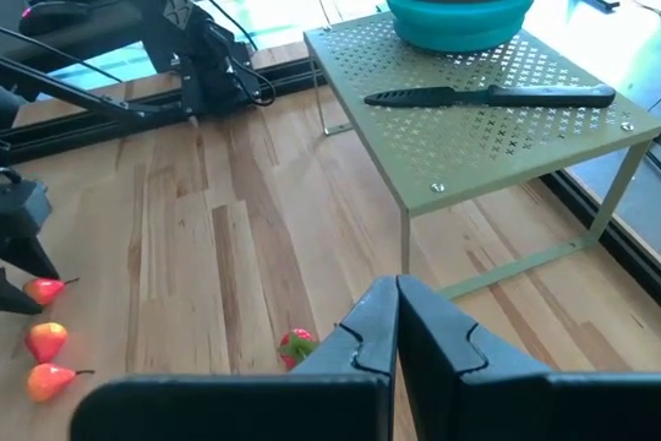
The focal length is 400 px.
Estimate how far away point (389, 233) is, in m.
0.462
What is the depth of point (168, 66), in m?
0.773
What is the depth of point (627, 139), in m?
0.318
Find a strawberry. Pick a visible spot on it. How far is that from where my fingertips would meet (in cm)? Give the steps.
Where the fingertips would meet: at (401, 287), depth ≈ 10.9 cm
Strawberry: at (296, 347), depth ≈ 35.2 cm
Ahead = object depth − fingertip depth = 35.2 − 10.9 = 24.3 cm
Right of the fingertips ≈ -6.9 cm
Down from the fingertips ≈ 9.5 cm
Straight-line distance = √(ahead² + right² + down²) = √(24.3² + (-6.9)² + 9.5²) = 27.0 cm
